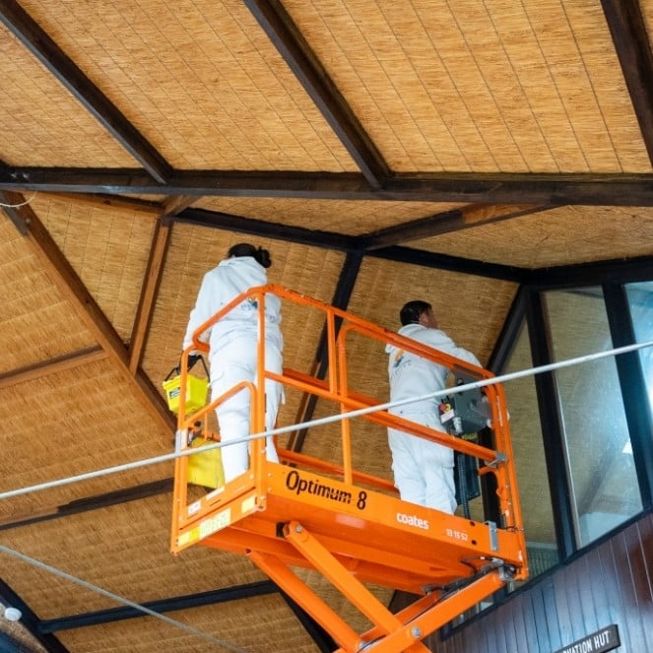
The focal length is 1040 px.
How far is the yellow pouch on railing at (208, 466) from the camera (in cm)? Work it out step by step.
Edges: (205, 439), (205, 488)
True size ≈ 29.9 cm
Apparent size = 488 - 439 = 49 px
Distance = focal length × true size / apparent size = 1040 × 29.9 / 49 = 634.6 cm
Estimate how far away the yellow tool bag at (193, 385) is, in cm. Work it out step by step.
Edges: (189, 355), (189, 415)
True size ≈ 37.1 cm
Apparent size = 415 - 355 = 60 px
Distance = focal length × true size / apparent size = 1040 × 37.1 / 60 = 643.1 cm
